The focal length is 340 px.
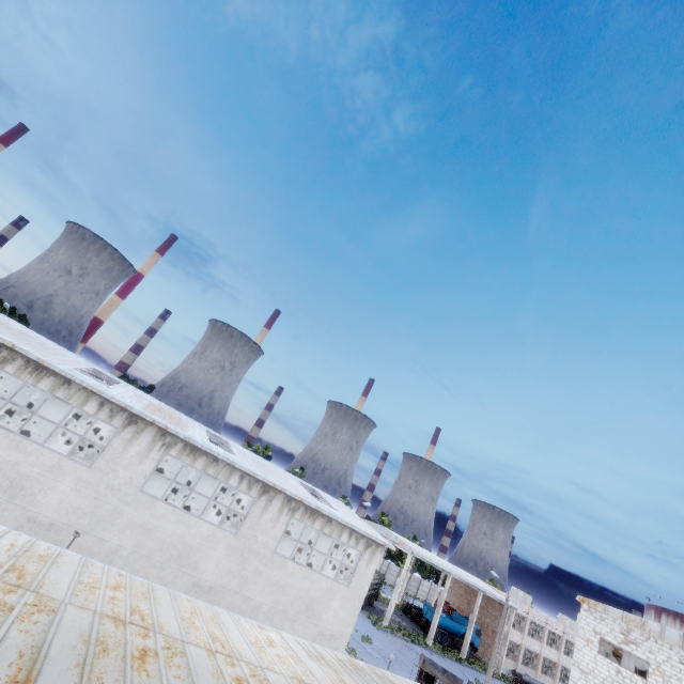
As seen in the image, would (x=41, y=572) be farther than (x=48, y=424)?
No

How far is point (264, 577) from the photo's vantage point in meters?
18.9

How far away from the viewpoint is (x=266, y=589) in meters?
18.8

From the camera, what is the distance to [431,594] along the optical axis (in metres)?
71.4

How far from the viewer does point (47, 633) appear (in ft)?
15.9

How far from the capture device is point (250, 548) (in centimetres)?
1877

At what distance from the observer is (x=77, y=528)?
15.6 meters

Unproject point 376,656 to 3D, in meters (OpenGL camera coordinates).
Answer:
(2.83, -25.67, -27.89)

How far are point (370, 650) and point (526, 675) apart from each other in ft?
112

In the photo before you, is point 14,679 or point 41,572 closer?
point 14,679

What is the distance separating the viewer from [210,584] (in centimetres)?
1761

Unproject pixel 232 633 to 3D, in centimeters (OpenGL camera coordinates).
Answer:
(-262, -695, -816)

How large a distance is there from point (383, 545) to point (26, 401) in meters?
30.0

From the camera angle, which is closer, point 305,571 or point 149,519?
point 149,519

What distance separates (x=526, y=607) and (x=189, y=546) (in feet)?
180

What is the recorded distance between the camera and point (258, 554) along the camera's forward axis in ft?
62.0

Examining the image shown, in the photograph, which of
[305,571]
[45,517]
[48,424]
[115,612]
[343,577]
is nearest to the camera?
[115,612]

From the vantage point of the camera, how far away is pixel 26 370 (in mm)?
15617

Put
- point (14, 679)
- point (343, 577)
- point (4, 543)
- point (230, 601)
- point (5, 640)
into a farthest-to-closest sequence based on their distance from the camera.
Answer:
point (343, 577), point (230, 601), point (4, 543), point (5, 640), point (14, 679)

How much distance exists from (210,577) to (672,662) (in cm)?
2905

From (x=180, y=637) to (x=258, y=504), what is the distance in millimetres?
13187

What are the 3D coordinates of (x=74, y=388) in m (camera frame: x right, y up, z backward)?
(-12.77, -2.22, -16.31)

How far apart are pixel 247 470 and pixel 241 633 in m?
10.9
